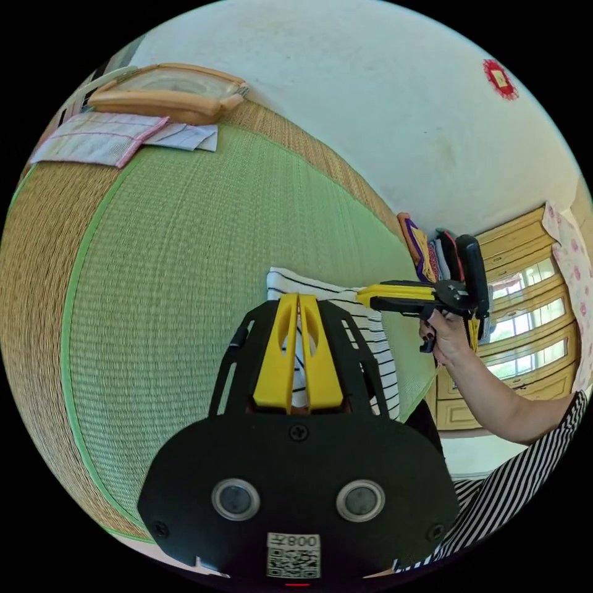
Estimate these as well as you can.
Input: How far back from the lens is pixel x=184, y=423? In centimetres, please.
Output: That's 13 cm.
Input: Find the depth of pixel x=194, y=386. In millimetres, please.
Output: That's 153 mm.
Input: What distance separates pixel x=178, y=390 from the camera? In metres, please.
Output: About 0.14 m.
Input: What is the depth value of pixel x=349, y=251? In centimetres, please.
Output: It's 43 cm away.
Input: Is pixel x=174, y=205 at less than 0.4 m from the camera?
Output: Yes.
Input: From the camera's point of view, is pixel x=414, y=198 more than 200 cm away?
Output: No.
